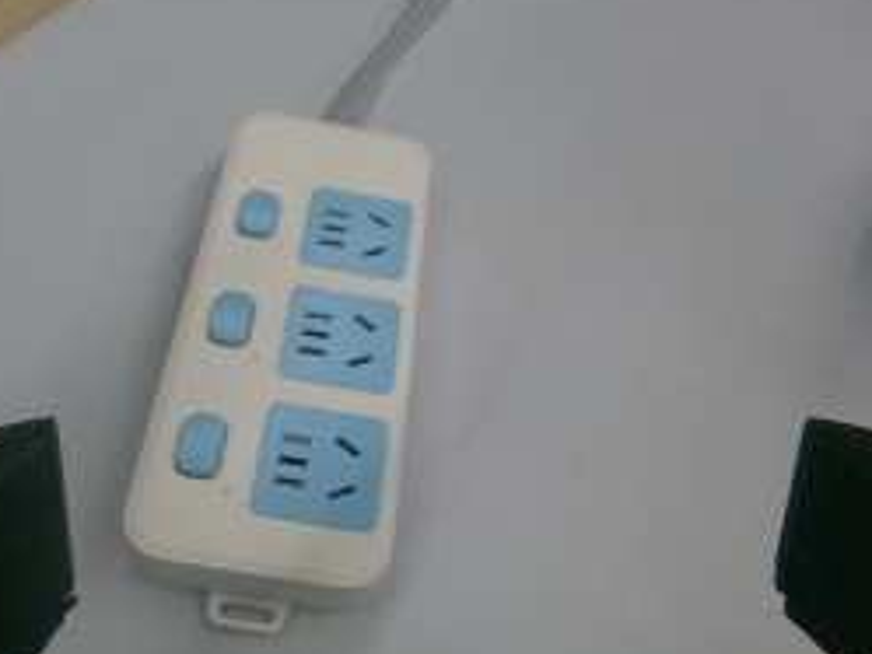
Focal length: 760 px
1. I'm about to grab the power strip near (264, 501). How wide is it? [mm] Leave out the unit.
68
